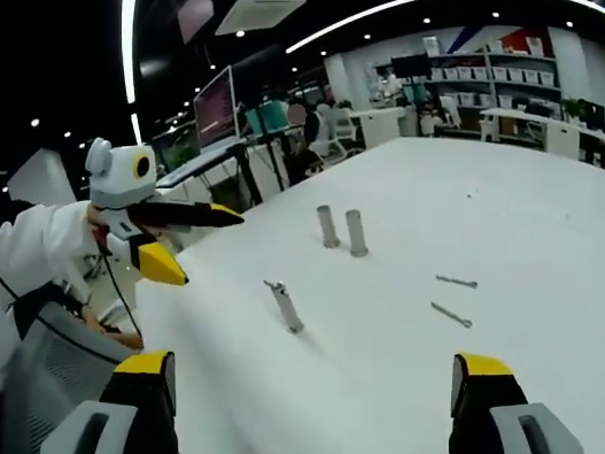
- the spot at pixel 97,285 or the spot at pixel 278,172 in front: The spot at pixel 278,172
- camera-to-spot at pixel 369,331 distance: 220 mm
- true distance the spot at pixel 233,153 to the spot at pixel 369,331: 620 mm
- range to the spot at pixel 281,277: 343 mm
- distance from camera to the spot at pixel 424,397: 141 mm
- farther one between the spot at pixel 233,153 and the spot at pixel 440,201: The spot at pixel 233,153
